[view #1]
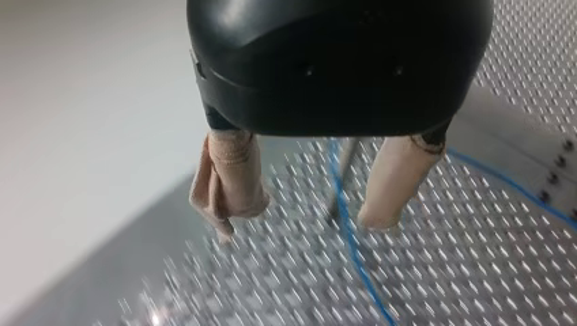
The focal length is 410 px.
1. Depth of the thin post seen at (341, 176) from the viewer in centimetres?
31.4 cm
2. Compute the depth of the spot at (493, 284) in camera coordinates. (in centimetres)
33.3 cm
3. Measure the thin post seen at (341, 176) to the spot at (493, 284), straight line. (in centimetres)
15.2 cm
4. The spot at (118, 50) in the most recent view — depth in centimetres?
44.2 cm
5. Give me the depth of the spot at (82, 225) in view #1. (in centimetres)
31.8 cm
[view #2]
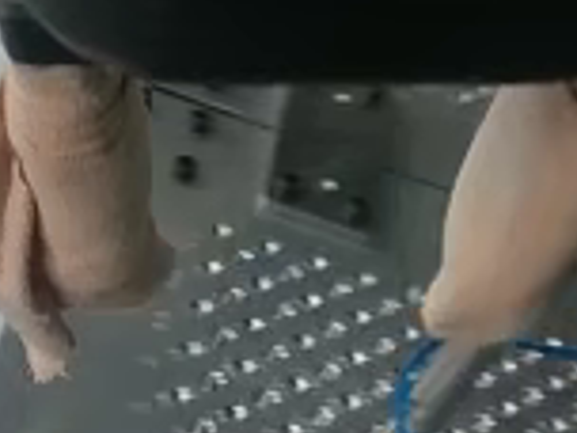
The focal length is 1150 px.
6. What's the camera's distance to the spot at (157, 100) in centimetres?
48.5 cm
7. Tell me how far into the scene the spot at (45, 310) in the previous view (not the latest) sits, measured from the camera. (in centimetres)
27.7 cm
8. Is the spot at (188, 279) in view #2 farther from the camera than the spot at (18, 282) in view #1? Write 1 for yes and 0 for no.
1
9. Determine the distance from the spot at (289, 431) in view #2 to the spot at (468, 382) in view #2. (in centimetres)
13.1 cm
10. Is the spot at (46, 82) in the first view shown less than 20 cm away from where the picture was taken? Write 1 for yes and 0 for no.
0
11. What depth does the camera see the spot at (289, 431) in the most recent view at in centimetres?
39.7 cm
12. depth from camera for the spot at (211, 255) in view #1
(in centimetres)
31.6 cm
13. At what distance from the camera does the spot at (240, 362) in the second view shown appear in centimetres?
40.7 cm
